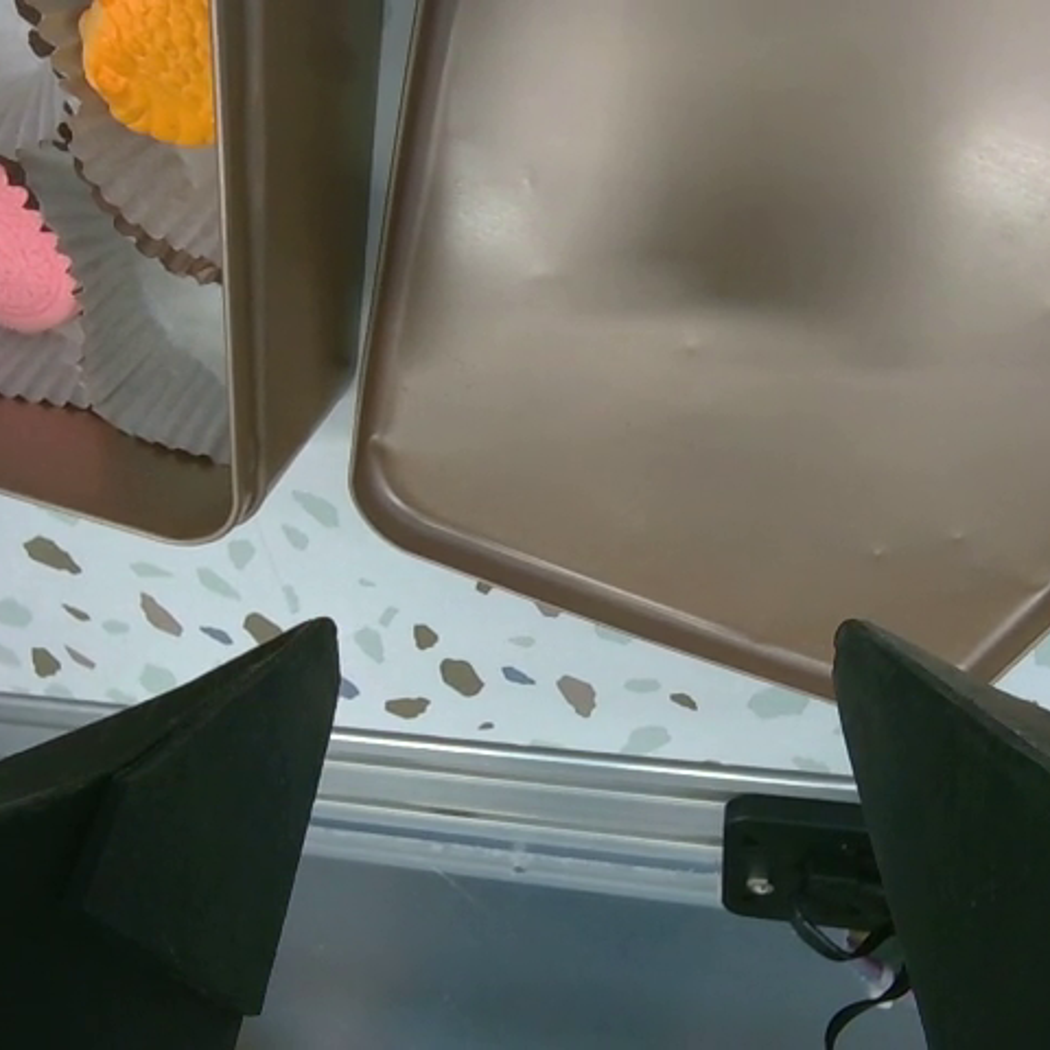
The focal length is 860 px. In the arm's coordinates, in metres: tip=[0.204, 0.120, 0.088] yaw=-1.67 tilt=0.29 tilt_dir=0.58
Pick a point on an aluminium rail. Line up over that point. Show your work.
Aluminium rail: at (532, 777)
Where the gripper would land: (650, 410)
Offset right in the picture ~ -0.040 m
Offset up in the picture ~ -0.165 m
Picture right, in the arm's axes = (cos(yaw), sin(yaw)) = (cos(-1.67), sin(-1.67)) = (-0.099, -0.995)
Picture up, in the arm's axes = (-sin(yaw), cos(yaw)) = (0.995, -0.099)
Move = offset right * picture right + offset up * picture up = -0.040 * (-0.099, -0.995) + (-0.165) * (0.995, -0.099) = (-0.160, 0.056) m
New position = tip + move = (0.204, 0.120) + (-0.160, 0.056) = (0.044, 0.176) m
Distance to move = sqrt((-0.160)**2 + 0.056**2) = 0.170 m
Lined up to begin with (within 0.02 m)? 0.170 >= 0.02, so no
